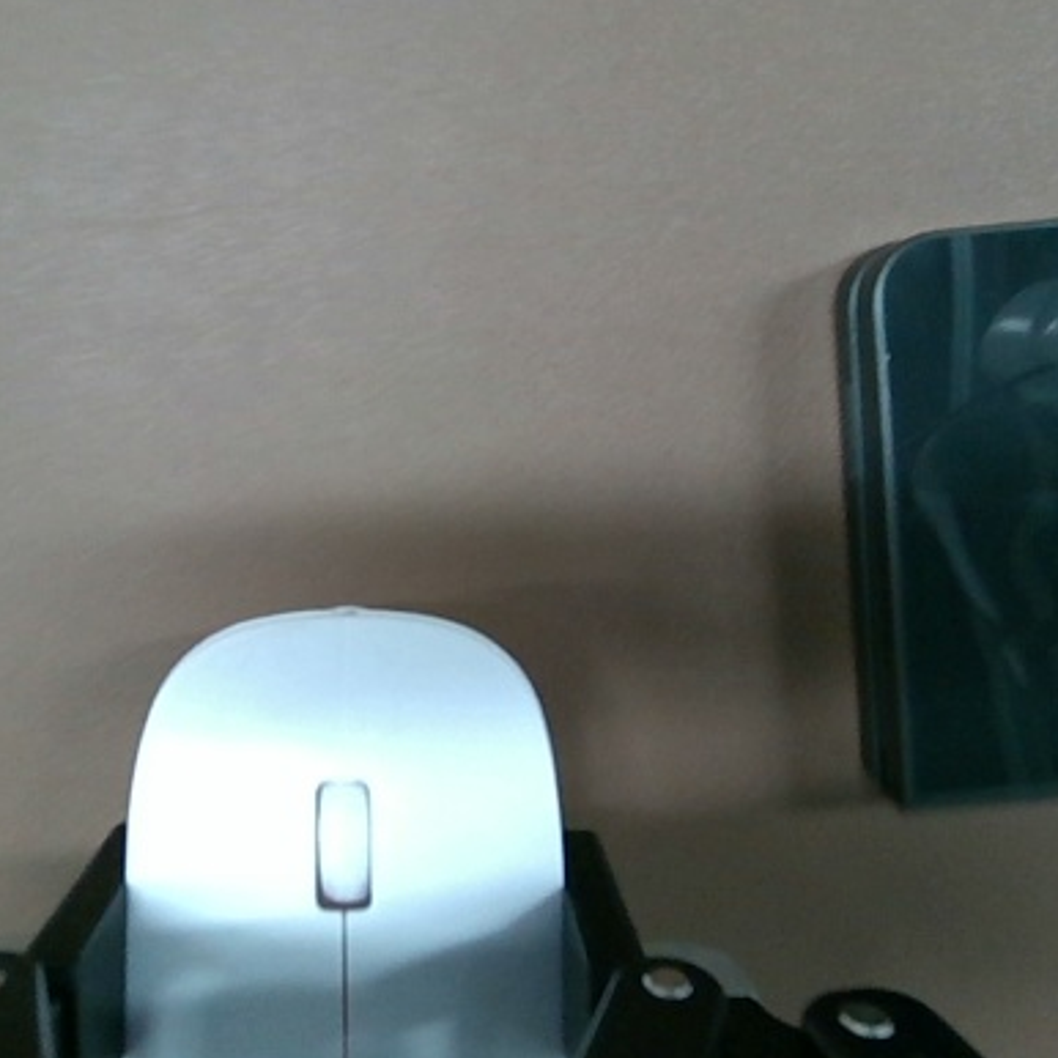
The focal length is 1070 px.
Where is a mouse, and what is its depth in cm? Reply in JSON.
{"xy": [346, 823], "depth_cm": 13.8}
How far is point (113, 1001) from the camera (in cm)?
13.7
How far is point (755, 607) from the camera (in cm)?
17.1
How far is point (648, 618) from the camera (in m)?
0.17
